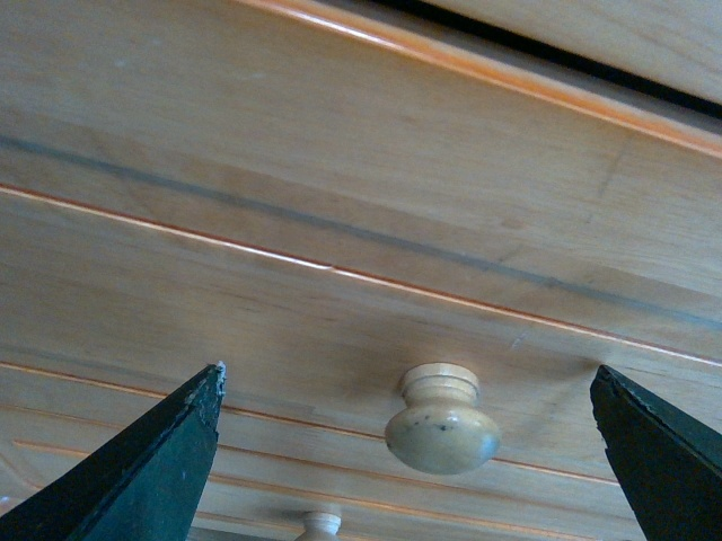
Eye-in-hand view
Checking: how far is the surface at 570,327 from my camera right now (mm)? Approximately 90 mm.
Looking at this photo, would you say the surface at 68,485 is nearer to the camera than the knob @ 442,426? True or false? True.
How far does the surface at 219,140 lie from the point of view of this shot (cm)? Approximately 6.5 cm.
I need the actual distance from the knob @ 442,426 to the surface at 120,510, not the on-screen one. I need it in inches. Approximately 2.3 in.
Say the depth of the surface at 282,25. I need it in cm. Approximately 5.3 cm.
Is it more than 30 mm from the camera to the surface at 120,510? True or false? True.
